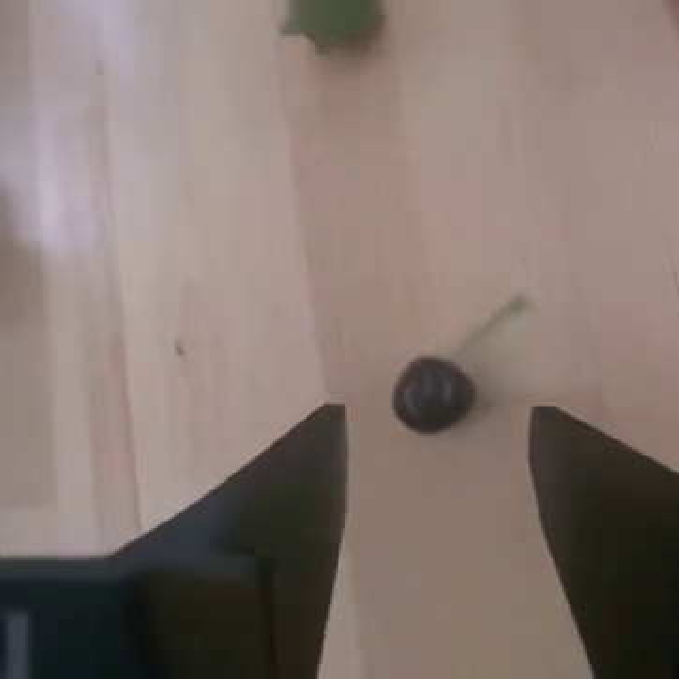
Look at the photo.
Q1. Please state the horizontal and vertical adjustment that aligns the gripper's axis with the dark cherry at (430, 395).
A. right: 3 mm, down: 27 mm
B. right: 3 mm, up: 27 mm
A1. A

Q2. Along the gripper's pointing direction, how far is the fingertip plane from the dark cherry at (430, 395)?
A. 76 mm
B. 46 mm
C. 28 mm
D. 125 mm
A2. A

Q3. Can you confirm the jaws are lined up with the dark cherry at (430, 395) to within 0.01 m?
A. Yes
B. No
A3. B

